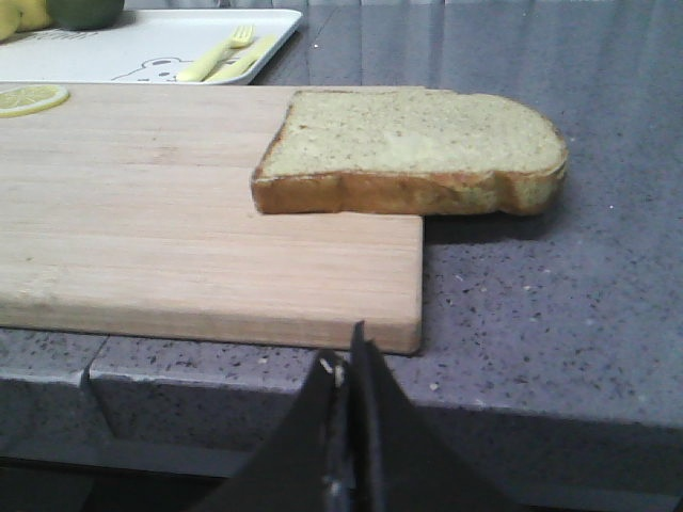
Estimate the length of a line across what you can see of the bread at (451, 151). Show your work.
True size ≈ 14.0 cm
Edges: (267, 149), (567, 153)
Size in the image = sqrt((567 - 267)^2 + (153 - 149)^2) = 300 px
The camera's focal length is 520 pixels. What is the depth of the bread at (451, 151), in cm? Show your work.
Depth = focal length * true size / size in the image = 520 * 14.0 / 300 = 24.3 cm
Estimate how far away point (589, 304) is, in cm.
20.5
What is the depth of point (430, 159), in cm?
23.9
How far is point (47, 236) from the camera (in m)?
0.231
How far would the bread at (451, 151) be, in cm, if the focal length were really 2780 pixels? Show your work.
Depth = focal length * true size / size in the image = 2780 * 14.0 / 300 = 129.7 cm
